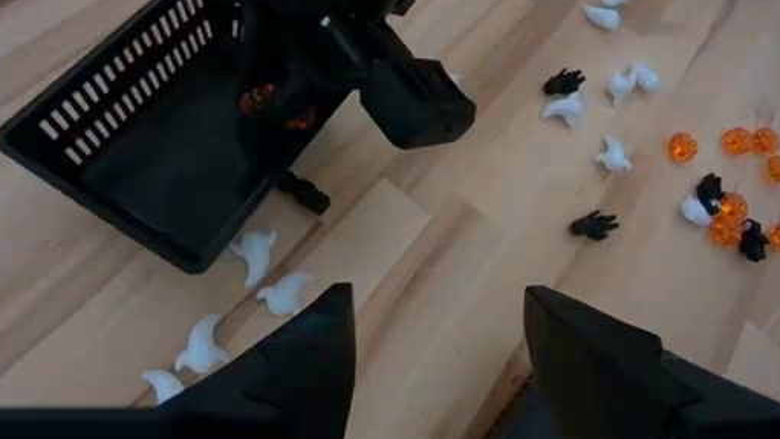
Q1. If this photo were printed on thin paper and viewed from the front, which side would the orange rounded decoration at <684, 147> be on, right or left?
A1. right

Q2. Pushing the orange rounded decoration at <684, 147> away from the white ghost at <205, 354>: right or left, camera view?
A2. right

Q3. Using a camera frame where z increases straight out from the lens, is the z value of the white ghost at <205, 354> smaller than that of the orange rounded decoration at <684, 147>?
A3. yes

